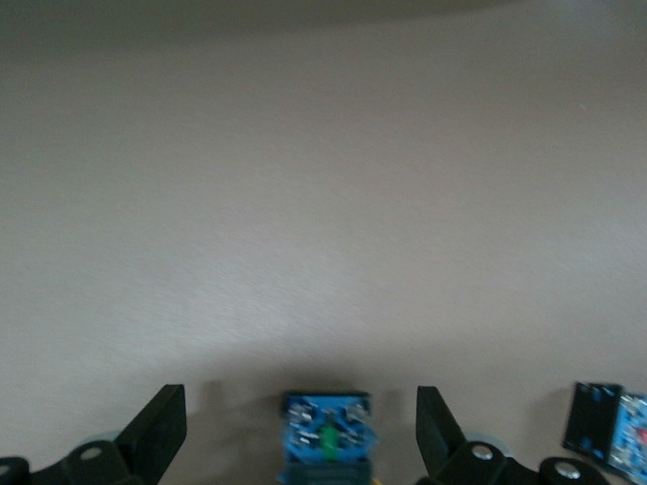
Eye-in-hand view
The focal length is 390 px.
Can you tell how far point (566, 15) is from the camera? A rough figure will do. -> Approximately 26 cm.
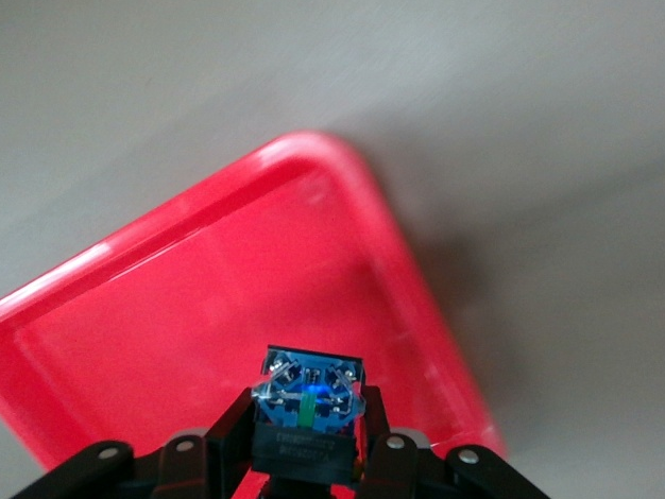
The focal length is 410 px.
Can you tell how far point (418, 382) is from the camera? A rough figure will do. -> Approximately 29 cm.
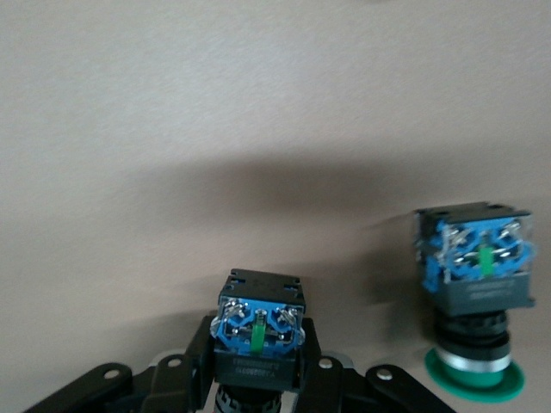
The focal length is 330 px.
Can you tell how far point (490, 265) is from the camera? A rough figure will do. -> Approximately 13 cm.
